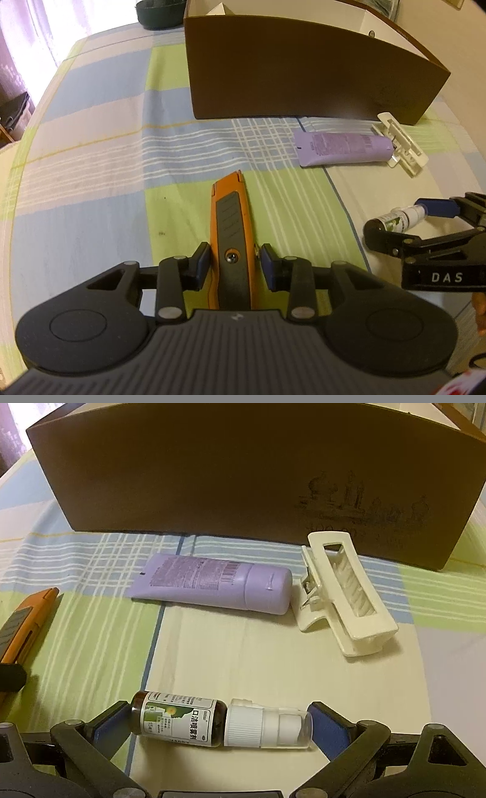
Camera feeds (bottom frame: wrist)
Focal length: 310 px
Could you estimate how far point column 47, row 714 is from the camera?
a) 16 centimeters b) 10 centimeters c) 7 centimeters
a)
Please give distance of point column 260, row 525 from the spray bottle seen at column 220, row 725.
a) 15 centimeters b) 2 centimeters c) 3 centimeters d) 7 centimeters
a)
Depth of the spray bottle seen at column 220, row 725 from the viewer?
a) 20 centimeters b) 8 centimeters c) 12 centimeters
c)
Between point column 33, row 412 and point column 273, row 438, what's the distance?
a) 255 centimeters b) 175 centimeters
b)
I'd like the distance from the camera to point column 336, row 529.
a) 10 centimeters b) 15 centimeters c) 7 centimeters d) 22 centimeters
d)
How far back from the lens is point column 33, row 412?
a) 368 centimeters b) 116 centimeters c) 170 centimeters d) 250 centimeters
b)
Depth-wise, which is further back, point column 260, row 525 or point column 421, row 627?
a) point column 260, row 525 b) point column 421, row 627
a)
